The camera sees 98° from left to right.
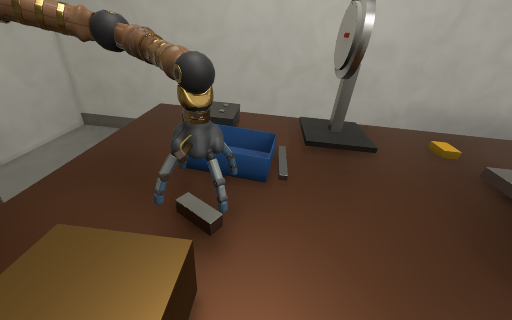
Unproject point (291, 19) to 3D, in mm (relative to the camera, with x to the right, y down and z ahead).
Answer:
(390, -1544, 2447)

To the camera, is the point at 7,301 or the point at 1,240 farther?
the point at 1,240

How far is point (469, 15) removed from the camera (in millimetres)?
2311

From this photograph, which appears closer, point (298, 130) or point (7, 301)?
point (7, 301)

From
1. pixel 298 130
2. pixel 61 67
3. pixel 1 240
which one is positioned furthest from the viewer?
pixel 61 67

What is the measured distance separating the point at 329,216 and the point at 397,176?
0.476 meters

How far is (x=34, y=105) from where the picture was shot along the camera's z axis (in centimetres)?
255.6

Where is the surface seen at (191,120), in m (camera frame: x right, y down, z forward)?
(-0.139, -0.085, 0.481)

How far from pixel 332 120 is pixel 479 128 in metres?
2.996

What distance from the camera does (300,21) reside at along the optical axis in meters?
2.450

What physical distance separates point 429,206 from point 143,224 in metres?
0.985

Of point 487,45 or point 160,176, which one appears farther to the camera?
point 487,45

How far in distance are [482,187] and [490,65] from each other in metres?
2.574

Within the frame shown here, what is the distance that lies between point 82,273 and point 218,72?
2769mm

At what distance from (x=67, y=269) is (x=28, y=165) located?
9.524 feet

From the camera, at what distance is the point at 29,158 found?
8.011ft

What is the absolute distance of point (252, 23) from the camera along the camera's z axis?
8.181 ft

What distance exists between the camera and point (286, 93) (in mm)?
2852

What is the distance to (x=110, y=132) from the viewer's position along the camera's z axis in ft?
10.297

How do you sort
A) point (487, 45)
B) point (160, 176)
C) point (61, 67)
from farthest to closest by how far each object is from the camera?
point (61, 67) → point (487, 45) → point (160, 176)

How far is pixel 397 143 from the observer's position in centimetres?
131.0

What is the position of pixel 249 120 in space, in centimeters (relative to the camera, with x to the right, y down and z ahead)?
(-4.2, -25.4, 143.2)

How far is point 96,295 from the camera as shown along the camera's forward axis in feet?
1.005
